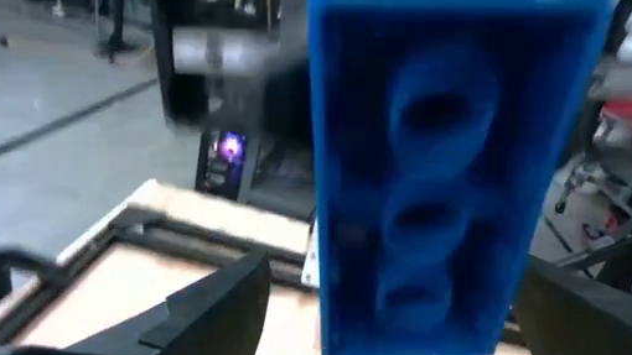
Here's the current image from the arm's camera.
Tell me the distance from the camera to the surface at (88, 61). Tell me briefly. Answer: 13.6 feet.
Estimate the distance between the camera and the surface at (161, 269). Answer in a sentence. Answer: I'd say 1.9 feet.
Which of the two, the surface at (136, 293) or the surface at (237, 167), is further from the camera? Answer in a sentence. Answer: I think the surface at (237, 167).
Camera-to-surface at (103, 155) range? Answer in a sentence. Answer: That's 8.5 feet.
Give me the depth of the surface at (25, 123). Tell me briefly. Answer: Somewhere near 8.9 feet.
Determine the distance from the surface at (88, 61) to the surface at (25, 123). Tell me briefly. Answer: Best guess: 5.5 feet.
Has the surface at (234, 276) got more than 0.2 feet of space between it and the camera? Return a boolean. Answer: True
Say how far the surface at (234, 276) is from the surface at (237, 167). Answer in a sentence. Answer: They're about 7.1 feet apart.
